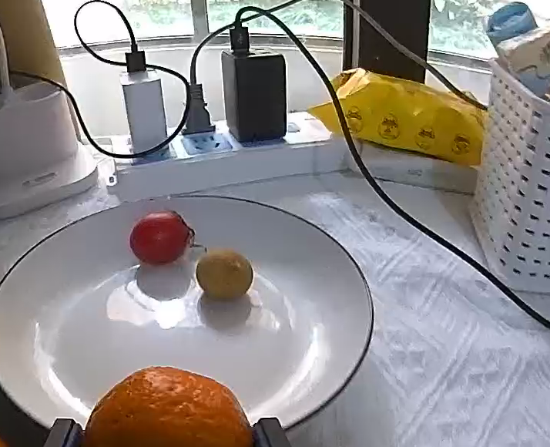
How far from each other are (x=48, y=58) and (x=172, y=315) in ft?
0.90

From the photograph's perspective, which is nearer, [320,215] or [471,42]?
[320,215]

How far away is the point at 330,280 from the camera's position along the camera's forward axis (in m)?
0.23

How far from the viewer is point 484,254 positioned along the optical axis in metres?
0.29

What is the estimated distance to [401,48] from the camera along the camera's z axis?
0.34 meters

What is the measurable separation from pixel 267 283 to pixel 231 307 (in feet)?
0.09

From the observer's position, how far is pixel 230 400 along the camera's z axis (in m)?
0.11

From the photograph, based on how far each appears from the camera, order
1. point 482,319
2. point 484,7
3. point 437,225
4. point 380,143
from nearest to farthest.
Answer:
point 482,319, point 437,225, point 380,143, point 484,7

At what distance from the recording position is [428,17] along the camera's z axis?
0.39m

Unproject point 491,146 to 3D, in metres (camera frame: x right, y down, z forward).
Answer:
(0.143, -0.054, 0.285)

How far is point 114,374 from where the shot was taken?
19.4 centimetres

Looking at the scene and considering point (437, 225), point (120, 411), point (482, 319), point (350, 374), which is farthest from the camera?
point (437, 225)

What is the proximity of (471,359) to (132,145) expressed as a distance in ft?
0.88

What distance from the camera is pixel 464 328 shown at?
23.5 centimetres

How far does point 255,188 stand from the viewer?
352 mm

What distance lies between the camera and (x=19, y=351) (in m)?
0.18

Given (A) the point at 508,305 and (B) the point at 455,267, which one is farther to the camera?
(B) the point at 455,267

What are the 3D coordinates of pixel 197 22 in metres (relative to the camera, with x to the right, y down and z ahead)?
(-0.262, -0.794, 1.732)

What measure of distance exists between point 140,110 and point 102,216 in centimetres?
10.0

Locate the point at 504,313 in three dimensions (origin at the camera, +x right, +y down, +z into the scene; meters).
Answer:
(0.133, 0.044, 0.245)

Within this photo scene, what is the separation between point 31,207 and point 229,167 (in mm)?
152

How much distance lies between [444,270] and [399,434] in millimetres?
120

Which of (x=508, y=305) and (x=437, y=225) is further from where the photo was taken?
(x=437, y=225)
